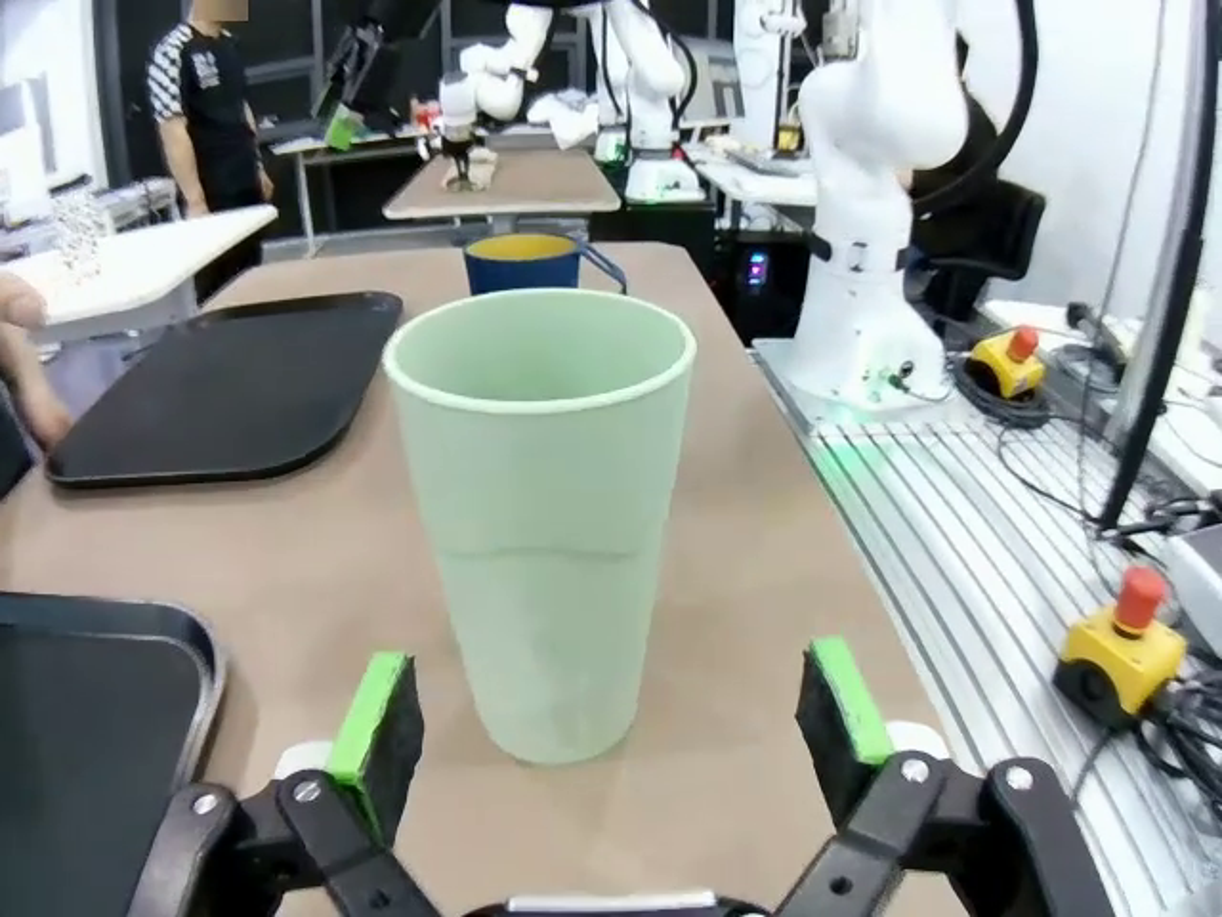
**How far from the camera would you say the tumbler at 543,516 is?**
18 cm.

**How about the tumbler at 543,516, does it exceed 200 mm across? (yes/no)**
No.

